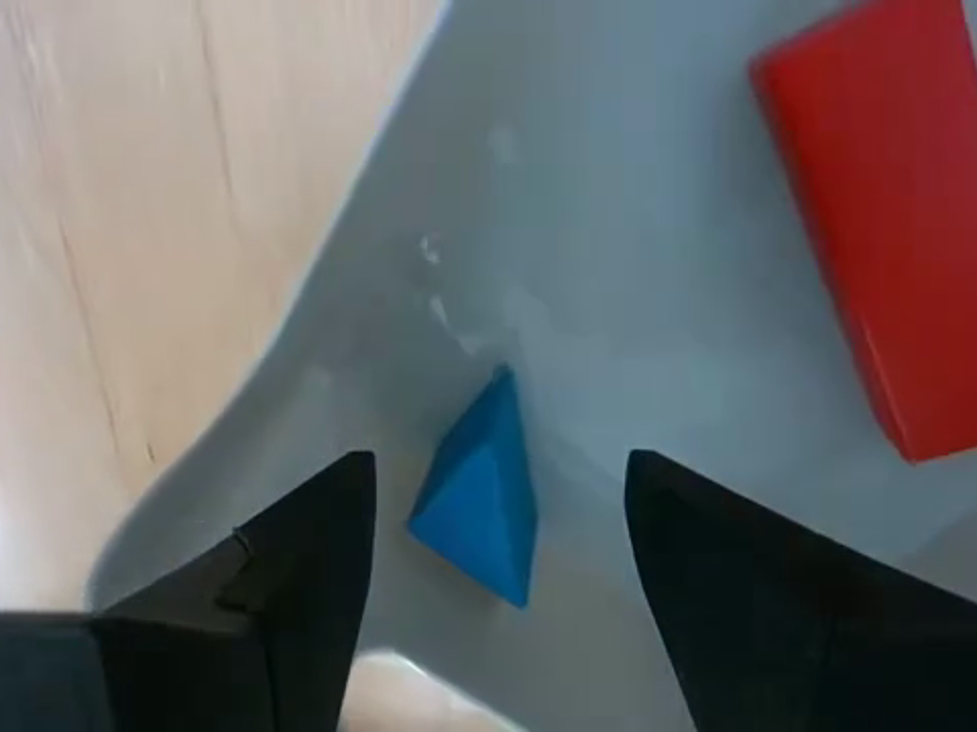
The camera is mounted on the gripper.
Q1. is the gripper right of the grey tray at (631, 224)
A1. no

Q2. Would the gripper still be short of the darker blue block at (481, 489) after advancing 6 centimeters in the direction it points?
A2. no

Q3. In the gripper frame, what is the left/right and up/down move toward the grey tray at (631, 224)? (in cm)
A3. Right 3.2 centimeters, then up 3.7 centimeters.

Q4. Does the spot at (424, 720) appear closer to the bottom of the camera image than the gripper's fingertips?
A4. Yes.

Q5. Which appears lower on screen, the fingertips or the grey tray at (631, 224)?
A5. The fingertips.

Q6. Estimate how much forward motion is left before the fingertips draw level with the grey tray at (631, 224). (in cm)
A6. 4.5 centimeters.

